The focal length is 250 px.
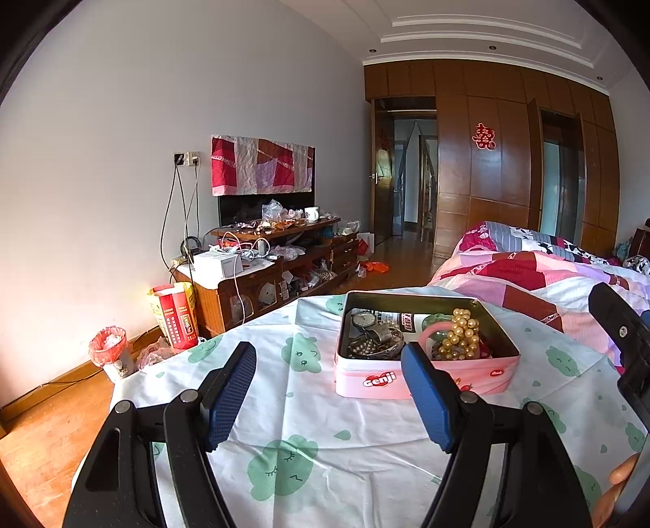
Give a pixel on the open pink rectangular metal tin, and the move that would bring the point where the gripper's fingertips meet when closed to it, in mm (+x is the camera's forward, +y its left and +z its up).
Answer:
[379, 381], offset (81, -48, -59)

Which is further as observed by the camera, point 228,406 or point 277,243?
point 277,243

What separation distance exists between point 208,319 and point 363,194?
2448 millimetres

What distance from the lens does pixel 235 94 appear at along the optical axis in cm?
127.0

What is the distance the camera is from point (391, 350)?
0.843 feet

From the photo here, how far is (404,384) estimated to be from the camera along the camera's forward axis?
0.21 metres

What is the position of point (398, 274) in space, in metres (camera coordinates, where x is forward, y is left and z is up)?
(2.362, -0.688, 0.053)

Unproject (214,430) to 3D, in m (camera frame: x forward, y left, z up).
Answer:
(0.061, 0.035, -0.046)

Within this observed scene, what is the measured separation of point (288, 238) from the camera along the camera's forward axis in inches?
66.69

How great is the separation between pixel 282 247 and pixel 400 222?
117.23 inches

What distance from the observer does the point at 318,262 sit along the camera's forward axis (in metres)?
1.82

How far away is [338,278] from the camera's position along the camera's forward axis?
1962 mm

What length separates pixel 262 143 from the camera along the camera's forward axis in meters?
1.39

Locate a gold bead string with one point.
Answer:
[461,339]

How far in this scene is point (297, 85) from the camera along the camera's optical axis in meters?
1.69

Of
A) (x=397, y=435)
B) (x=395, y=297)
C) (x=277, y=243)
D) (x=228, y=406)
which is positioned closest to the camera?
(x=228, y=406)

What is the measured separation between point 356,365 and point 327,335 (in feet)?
0.37

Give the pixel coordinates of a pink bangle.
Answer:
(430, 331)

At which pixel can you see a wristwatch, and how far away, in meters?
(363, 320), 0.320 meters

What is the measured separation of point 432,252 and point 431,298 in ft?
10.04

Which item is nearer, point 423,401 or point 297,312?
point 423,401

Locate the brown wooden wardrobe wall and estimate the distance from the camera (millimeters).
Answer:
[507, 162], 2091 millimeters
